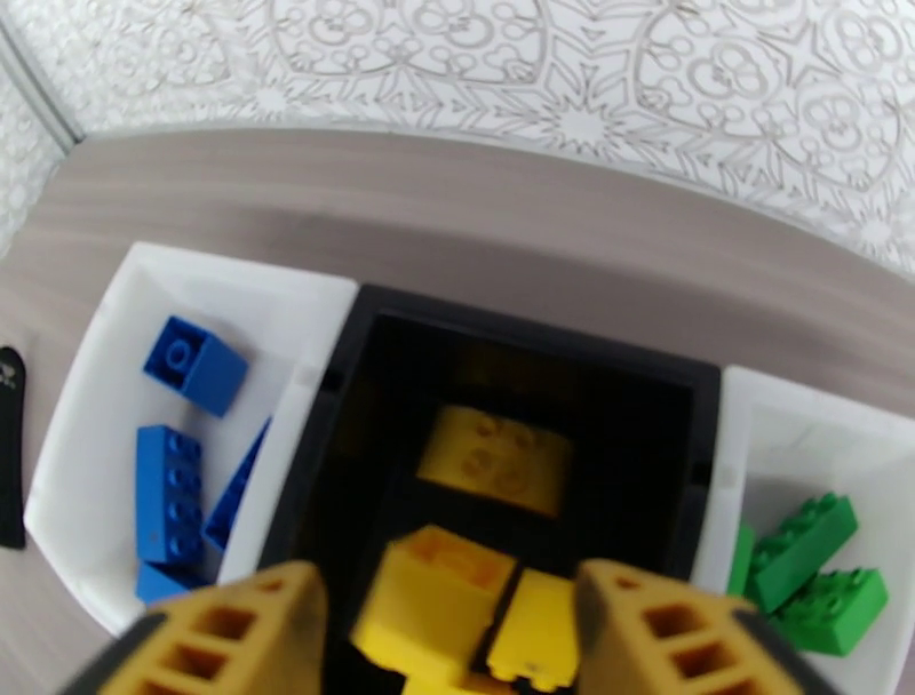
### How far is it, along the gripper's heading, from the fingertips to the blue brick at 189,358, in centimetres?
11.3 centimetres

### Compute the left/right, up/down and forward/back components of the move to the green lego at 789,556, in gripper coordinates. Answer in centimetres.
right: 13.3 centimetres, down: 5.2 centimetres, forward: 2.8 centimetres

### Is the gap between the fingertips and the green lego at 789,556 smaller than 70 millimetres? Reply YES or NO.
NO

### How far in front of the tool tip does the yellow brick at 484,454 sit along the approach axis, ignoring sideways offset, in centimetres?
8.6 centimetres

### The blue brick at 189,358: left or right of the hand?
left

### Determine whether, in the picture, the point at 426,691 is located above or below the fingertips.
below

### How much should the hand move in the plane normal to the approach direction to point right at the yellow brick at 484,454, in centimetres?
right: 1.0 centimetres, down: 3.4 centimetres

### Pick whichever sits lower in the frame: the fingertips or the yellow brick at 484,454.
the fingertips

